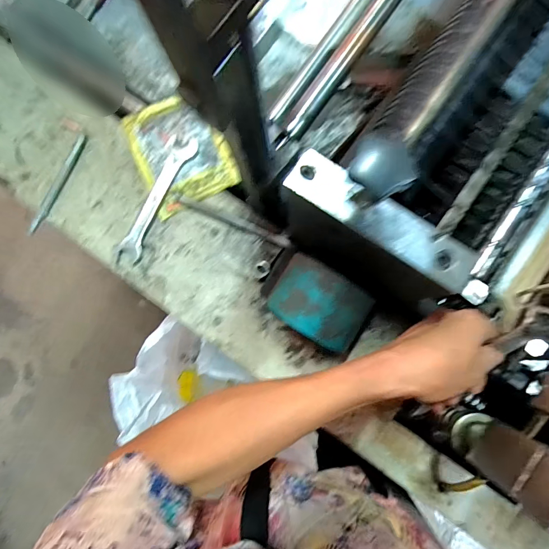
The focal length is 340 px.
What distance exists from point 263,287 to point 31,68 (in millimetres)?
461

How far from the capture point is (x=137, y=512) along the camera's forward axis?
0.215 metres

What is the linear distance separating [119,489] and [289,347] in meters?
0.221

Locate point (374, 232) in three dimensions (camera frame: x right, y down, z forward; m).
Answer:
(0.071, -0.030, 0.241)

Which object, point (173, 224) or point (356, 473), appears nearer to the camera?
point (173, 224)

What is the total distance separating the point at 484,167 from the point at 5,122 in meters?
0.594

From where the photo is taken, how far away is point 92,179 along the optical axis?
0.444 m

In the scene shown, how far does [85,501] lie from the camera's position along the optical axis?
22.5cm

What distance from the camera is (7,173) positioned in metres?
0.443

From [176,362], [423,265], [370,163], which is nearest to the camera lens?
[370,163]

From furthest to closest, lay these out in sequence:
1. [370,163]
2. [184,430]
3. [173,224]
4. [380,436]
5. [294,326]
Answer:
[173,224]
[380,436]
[294,326]
[184,430]
[370,163]

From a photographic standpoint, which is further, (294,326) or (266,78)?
(266,78)

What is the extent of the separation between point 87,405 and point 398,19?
5.182 feet

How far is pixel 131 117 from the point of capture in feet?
1.474

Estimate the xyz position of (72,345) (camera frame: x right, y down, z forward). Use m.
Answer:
(-0.781, 0.276, 1.311)

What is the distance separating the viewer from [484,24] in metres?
0.292

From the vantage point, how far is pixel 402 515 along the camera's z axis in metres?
0.381

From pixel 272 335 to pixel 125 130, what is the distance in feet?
1.070

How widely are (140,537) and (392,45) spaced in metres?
0.658

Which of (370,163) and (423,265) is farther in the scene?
(423,265)

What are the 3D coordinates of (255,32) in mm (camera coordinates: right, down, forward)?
(-29, -368, 515)

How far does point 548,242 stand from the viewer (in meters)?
0.368

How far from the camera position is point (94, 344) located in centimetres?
132.6
